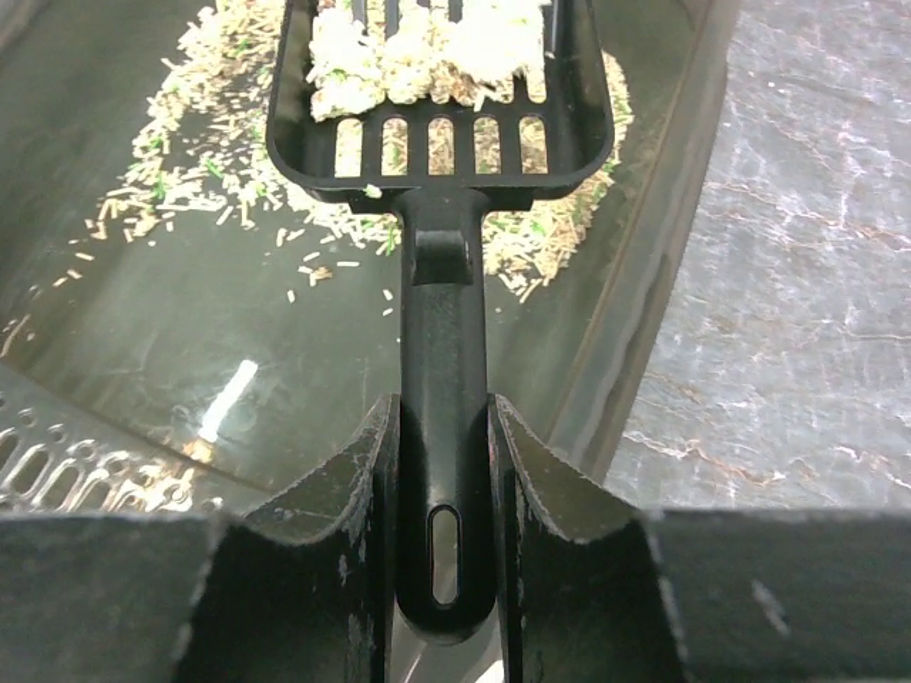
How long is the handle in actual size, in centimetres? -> 11.1
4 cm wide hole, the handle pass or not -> yes
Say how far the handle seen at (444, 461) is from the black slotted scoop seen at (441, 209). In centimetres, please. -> 6.7
